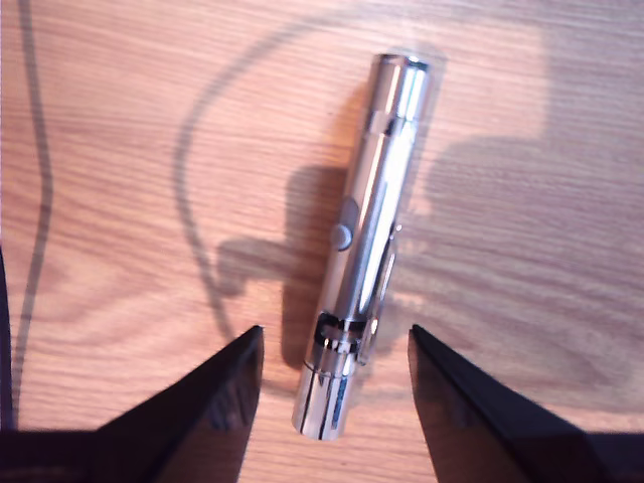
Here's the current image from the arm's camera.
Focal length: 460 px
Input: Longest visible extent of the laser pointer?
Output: Approx. 11 cm.
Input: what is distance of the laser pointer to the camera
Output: Approx. 13 cm.
